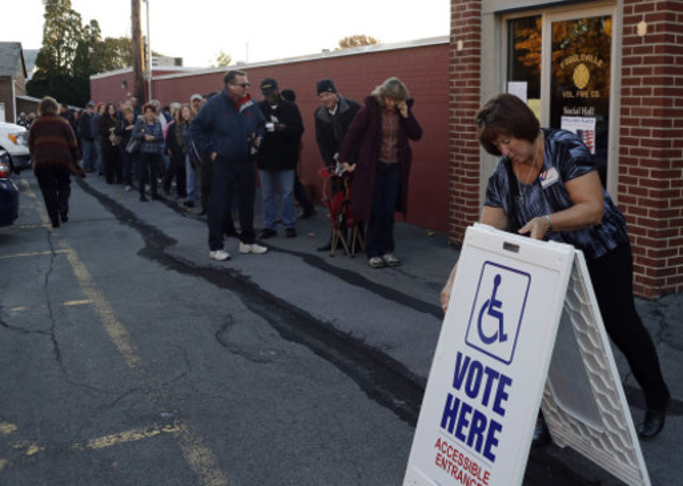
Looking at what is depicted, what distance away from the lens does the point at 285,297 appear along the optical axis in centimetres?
757

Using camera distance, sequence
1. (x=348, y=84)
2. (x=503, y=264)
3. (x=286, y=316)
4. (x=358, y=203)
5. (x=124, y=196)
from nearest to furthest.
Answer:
(x=503, y=264) < (x=286, y=316) < (x=358, y=203) < (x=348, y=84) < (x=124, y=196)

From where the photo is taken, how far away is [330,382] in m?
5.32

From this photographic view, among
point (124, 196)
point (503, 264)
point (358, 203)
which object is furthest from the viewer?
point (124, 196)

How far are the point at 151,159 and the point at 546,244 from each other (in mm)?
13443

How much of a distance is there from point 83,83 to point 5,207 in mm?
60028

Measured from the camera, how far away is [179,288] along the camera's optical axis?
8.15m

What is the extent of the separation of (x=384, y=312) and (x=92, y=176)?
1715 centimetres

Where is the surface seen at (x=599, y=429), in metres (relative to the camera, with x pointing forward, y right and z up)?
(3.62, 1.16, -0.84)

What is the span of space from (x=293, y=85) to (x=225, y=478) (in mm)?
12658

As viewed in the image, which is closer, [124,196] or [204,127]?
[204,127]

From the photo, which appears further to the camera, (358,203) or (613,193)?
(358,203)

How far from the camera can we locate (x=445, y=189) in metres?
10.8

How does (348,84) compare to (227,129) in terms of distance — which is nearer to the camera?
(227,129)

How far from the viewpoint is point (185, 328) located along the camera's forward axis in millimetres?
6685

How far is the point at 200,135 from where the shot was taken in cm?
931

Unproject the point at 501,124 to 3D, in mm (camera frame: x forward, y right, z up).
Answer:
(3594, 703, 521)

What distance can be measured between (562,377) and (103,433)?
2533mm

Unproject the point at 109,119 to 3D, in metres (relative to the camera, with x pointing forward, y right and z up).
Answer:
(19.41, -5.41, 2.89)

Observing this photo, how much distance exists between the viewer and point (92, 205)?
15.3 meters

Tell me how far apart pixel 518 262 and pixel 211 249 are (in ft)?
21.9

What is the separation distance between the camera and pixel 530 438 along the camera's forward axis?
10.2 ft

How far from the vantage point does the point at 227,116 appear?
30.6 feet
